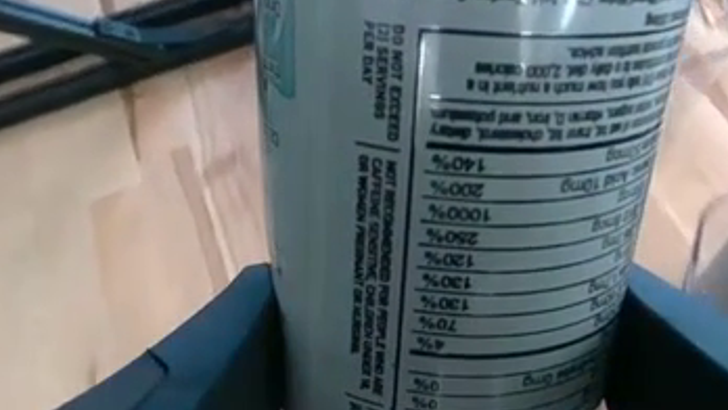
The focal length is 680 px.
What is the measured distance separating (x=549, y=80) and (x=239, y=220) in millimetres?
465

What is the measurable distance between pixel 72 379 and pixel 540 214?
46.6cm

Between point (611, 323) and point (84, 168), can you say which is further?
point (84, 168)

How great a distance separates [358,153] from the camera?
0.241 ft

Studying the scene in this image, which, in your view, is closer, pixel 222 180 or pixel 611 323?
pixel 611 323

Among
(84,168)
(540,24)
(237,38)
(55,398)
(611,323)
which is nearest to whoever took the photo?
(540,24)

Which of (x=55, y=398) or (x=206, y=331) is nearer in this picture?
(x=206, y=331)

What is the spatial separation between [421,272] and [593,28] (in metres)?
0.03

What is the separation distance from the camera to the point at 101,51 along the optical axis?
0.56 m

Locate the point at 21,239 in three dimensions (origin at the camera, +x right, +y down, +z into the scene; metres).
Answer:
(-0.264, 0.026, 0.530)

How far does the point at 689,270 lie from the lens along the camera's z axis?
0.46 m

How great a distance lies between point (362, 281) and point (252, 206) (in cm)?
45.4

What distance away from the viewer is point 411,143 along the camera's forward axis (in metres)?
0.07

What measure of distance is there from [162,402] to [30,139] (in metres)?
0.58

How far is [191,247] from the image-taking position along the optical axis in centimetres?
51.2

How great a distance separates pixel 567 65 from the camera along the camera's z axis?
0.225ft

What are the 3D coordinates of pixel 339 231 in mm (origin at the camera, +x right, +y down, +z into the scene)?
(-3, 3, 78)

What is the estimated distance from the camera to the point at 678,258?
469 mm

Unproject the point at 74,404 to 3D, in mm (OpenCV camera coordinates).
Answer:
(-27, 19, 65)

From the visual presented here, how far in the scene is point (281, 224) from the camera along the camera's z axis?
85 mm

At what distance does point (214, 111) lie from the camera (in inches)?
22.64

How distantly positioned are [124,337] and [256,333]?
1.420 feet

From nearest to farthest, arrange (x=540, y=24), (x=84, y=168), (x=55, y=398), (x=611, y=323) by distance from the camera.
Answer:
(x=540, y=24) → (x=611, y=323) → (x=55, y=398) → (x=84, y=168)
